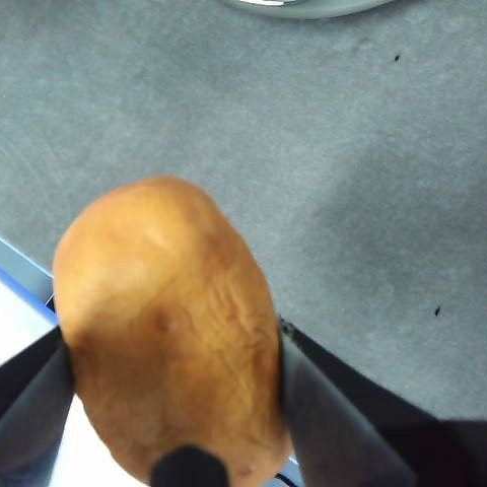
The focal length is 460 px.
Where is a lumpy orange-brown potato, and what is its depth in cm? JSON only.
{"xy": [170, 329], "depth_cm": 10.1}
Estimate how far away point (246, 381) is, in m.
0.105
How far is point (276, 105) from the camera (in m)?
0.315
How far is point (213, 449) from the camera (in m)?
0.104
